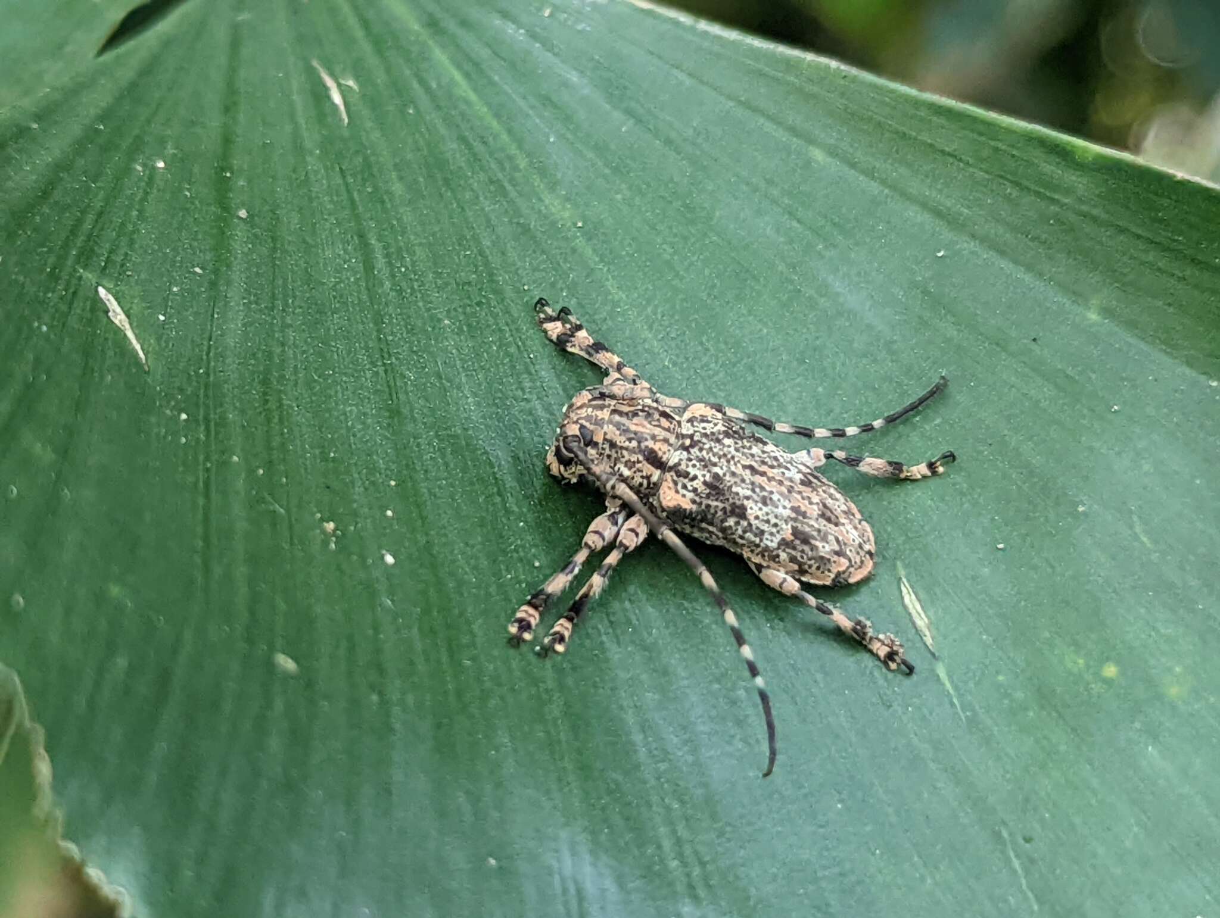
**Question:** Measure the straight-line distance from the mottled brown beetle @ (710, 496) to the surface at (470, 775). Measure in cm. Leave out the unit.
**Answer:** 1.5

**Question:** Please tell me the depth of the surface at (1208, 397) as seen from the camera. Measure in cm. Leave out the unit.
**Answer:** 3.5

**Question:** What's the distance to the surface at (396, 358) from the camera position (cm)? Leave out the unit.
**Answer:** 3.5

**Question:** How far away does the mottled brown beetle @ (710, 496) sit from the point where this was shot (cm)? Leave out the unit.
**Answer:** 3.9

**Question:** What distance separates the surface at (681, 500) from the camera (cm)? Leave out the unit.
**Answer:** 3.9

**Question:** In three-dimensional space, how far apart are the surface at (1208, 397) and the surface at (396, 358) (cm)? Leave out the unit.
**Answer:** 3.0

